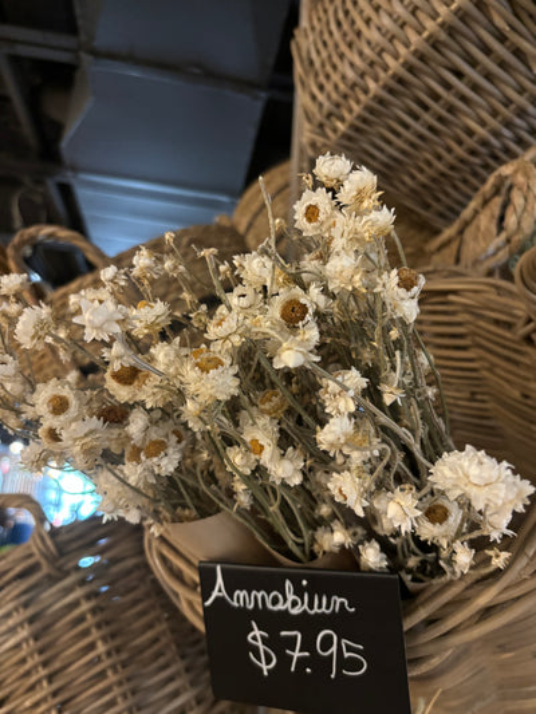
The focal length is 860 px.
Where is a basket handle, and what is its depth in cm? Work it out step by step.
Position in the image: (50, 235)
Edge pixels: (8, 245), (109, 259)
Apparent size = √((109 − 8)² + (259 − 245)²) = 102 px
True size ≈ 13.0 cm
Distance from the camera = focal length × true size / apparent size = 860 × 13.0 / 102 = 109.6 cm
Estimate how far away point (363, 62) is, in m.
1.028
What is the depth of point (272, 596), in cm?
82.5
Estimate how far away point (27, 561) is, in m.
1.035
